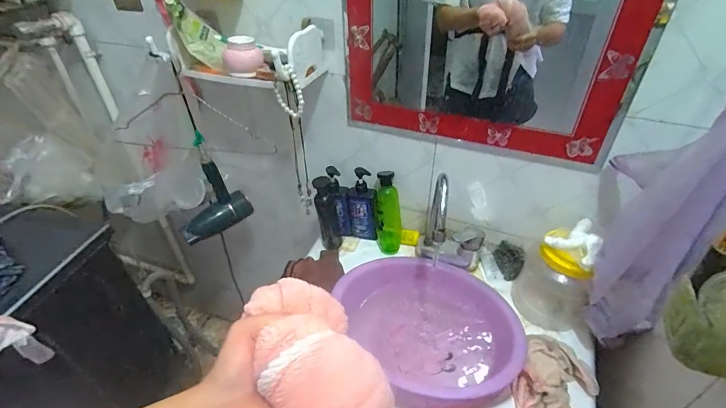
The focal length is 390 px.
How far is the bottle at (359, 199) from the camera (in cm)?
88.2
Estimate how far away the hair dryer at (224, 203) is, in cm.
93.7
